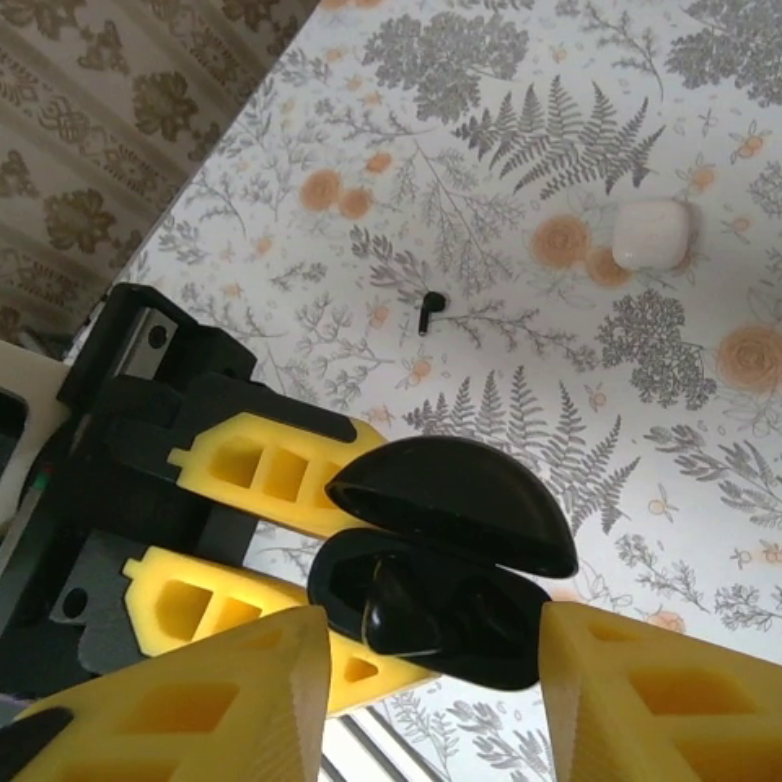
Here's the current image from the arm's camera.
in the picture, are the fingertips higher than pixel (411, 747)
yes
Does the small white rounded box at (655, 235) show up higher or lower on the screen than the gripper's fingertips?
higher
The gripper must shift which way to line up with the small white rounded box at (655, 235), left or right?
right
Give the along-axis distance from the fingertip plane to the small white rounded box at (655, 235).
327 mm
